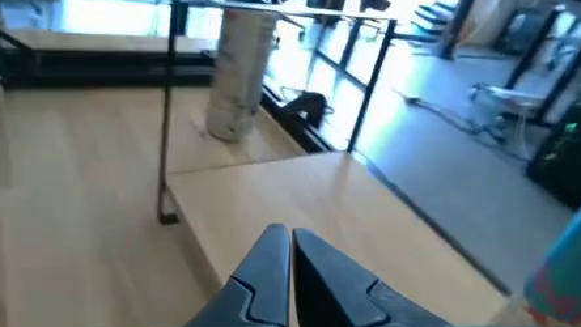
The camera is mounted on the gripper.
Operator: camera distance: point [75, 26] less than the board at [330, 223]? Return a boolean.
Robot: False
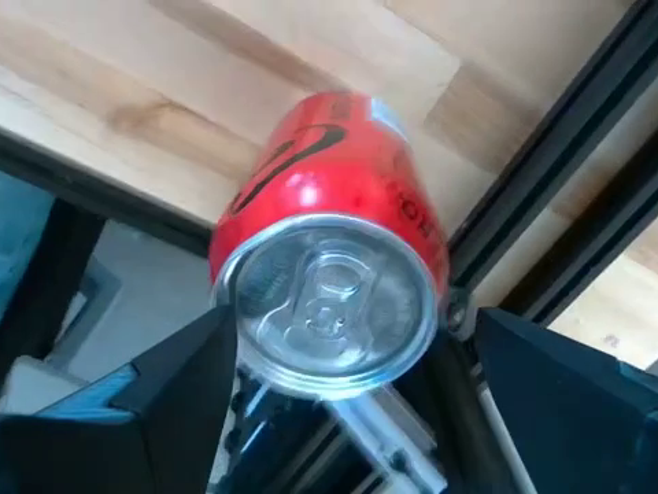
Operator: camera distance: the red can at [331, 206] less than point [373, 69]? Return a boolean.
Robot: True
